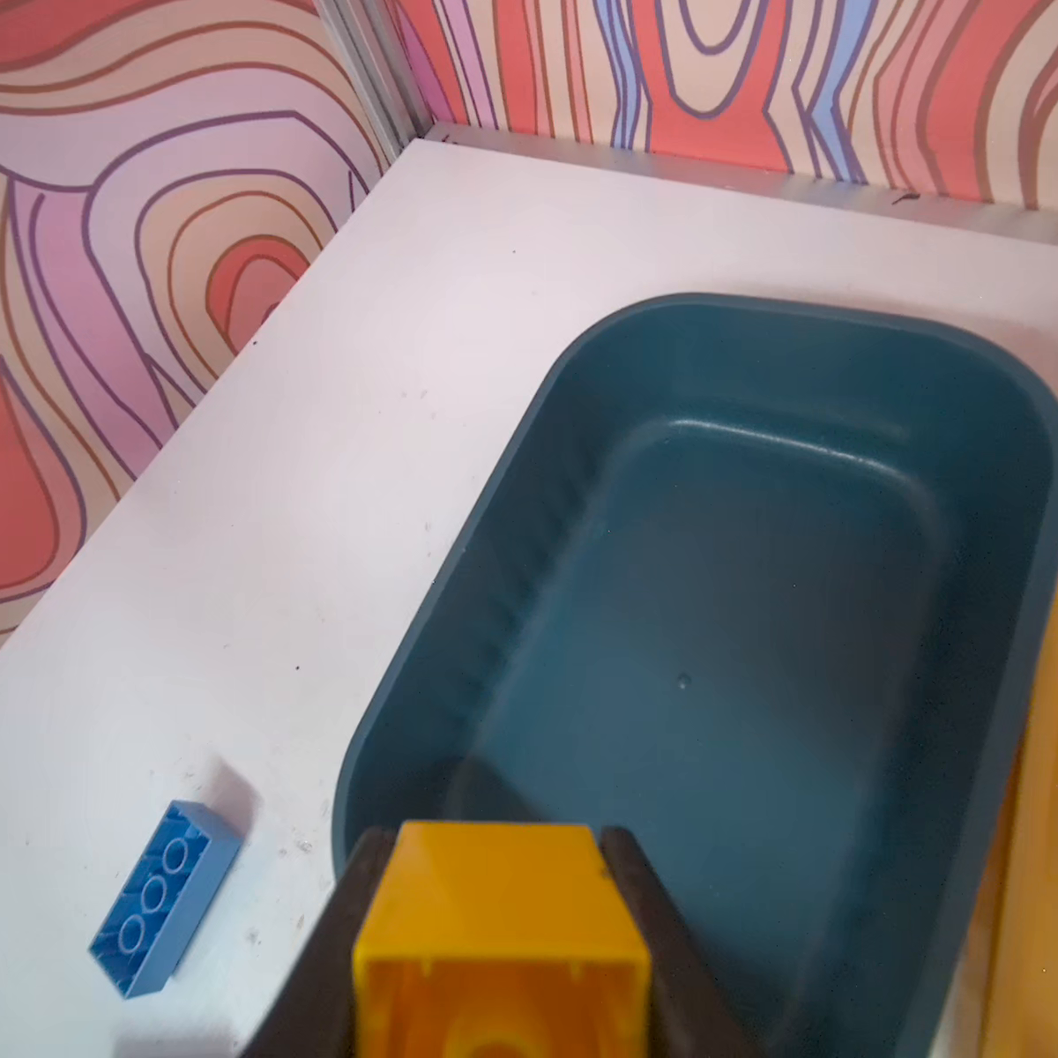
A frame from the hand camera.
Query: Does the width of the light blue studded plastic brick exceed 2 cm?
Result: yes
Query: depth of the light blue studded plastic brick
Measure in cm. Number only.
Result: 25.3
